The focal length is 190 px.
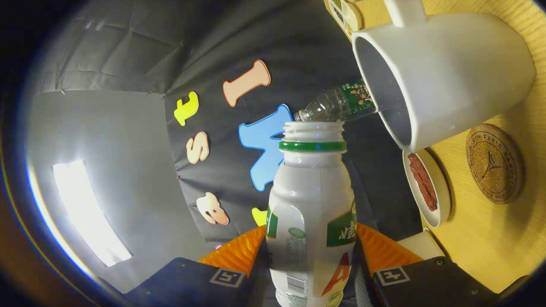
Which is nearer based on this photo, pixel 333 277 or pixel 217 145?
pixel 333 277

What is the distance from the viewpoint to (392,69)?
0.064 meters

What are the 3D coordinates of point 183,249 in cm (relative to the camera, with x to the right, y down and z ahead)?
(-81.0, 91.7, 132.3)

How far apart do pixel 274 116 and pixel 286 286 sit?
77.1 centimetres

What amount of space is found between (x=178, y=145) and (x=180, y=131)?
104 millimetres

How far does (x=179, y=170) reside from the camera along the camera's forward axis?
3.944ft

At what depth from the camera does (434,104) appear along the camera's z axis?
6.0 centimetres

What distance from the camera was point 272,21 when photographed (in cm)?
70.6

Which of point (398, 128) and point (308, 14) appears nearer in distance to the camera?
point (398, 128)

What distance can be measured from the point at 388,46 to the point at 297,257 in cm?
13.4

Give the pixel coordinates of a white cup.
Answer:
(445, 76)

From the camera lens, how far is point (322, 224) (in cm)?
9.1

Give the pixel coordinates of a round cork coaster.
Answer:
(494, 162)

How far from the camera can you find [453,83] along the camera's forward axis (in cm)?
5.3

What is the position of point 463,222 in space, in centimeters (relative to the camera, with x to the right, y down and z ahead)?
(32.4, 15.3, 19.4)

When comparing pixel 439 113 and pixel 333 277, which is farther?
pixel 333 277

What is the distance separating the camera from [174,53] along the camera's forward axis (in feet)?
2.726

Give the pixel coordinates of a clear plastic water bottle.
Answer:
(339, 102)

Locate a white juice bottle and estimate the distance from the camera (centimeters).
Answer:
(311,215), 9.2 centimeters

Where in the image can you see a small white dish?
(428, 188)

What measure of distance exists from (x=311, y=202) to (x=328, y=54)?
0.793 meters

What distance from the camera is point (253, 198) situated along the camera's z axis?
0.924 m
